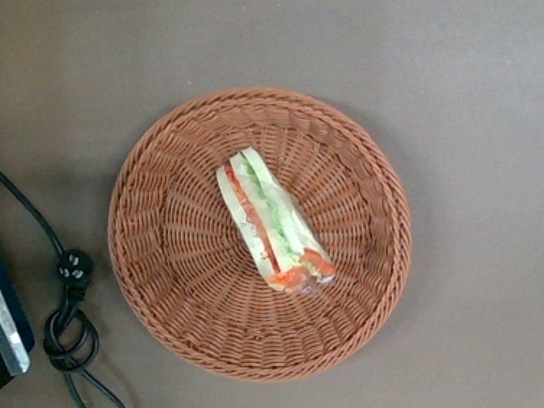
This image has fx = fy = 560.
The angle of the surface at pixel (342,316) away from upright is 43°.
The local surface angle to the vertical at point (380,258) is 41°.
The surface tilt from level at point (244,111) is 54°.
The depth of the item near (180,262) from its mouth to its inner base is 4 cm.
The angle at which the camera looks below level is 77°.
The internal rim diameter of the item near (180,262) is 27 cm.
